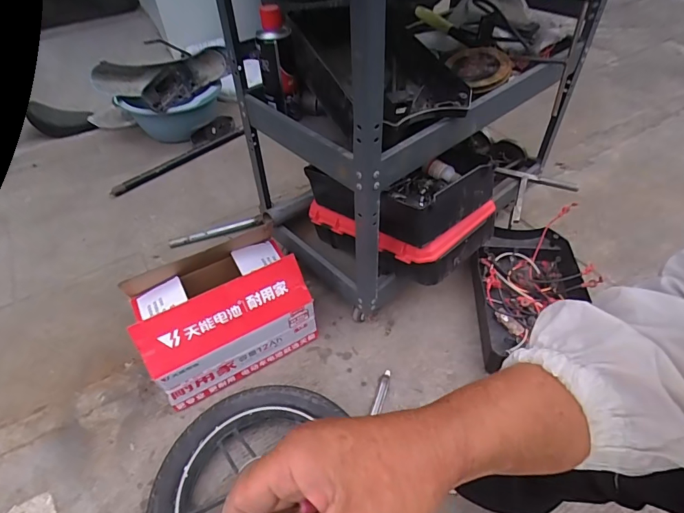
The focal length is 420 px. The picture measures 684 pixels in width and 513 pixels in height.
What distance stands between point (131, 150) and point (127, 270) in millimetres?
611

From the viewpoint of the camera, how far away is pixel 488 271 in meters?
1.02

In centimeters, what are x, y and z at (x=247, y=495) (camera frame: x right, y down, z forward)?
(-4.9, 12.5, 21.9)

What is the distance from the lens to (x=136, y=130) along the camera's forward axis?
1538 millimetres

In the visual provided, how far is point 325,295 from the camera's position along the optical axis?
1005 millimetres

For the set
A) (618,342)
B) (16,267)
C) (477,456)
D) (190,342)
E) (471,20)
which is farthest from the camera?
(16,267)

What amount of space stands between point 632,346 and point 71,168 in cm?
168.9

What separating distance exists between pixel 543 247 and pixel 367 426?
957mm

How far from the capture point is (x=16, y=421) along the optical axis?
842 mm

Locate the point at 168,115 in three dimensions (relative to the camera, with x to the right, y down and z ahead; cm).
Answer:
(-57.0, -46.2, 138.1)

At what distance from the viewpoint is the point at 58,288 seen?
107.4cm

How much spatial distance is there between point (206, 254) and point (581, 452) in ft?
2.54

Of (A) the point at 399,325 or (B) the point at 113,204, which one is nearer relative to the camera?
(A) the point at 399,325

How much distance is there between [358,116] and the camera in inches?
22.44

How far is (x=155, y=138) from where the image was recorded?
1.50 metres

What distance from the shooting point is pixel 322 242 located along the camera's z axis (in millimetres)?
1014

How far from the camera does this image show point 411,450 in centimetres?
21.2

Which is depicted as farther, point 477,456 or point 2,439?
point 2,439

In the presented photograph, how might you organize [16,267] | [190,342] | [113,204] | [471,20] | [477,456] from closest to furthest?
1. [477,456]
2. [190,342]
3. [471,20]
4. [16,267]
5. [113,204]

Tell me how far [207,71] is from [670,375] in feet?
5.16

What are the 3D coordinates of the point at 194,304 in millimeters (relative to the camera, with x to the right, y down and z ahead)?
(-264, 86, 754)

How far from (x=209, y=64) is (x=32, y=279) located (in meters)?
0.87

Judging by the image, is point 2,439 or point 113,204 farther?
point 113,204
